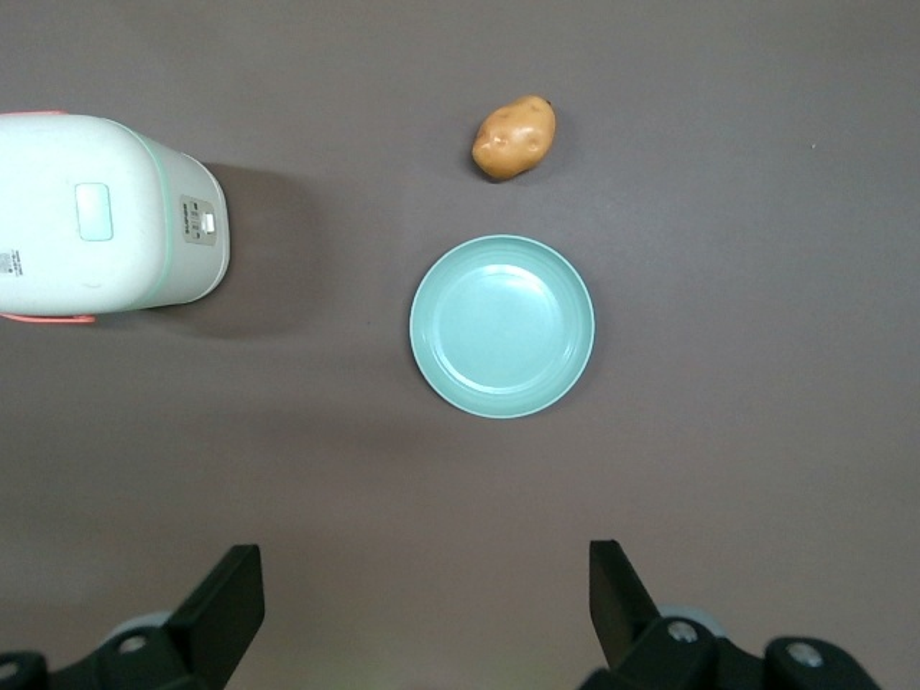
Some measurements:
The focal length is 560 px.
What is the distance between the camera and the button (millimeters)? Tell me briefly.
The depth of the button is 435 millimeters.

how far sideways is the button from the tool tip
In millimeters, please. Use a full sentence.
With respect to the gripper tips, the lateral displacement of the button is 287 millimeters left.

